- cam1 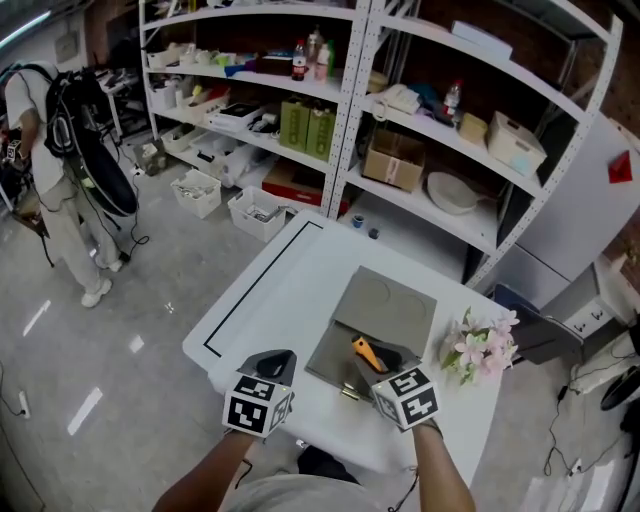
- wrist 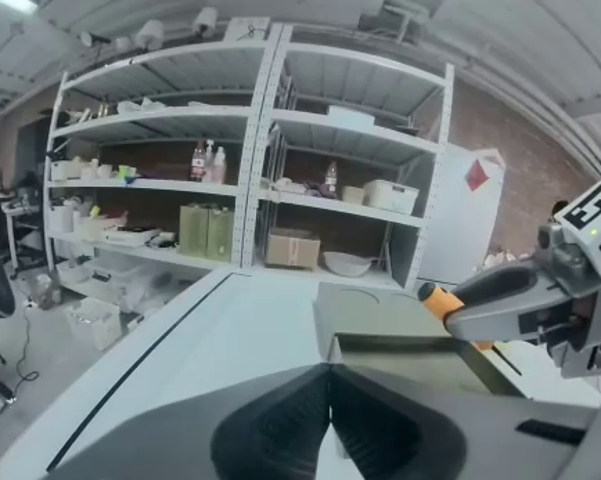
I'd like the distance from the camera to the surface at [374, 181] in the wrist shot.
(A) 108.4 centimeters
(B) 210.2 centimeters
A
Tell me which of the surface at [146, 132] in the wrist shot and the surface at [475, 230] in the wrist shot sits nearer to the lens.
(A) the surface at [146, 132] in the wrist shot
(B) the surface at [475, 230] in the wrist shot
B
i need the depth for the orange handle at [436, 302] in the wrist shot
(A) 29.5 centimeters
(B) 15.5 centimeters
B
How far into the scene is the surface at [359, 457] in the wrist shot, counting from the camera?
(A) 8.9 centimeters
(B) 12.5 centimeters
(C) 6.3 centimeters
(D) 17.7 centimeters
C
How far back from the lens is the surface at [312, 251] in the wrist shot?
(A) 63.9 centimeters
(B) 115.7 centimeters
B
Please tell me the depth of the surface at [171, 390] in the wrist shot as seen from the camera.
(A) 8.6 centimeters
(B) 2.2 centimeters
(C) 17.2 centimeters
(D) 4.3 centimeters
C
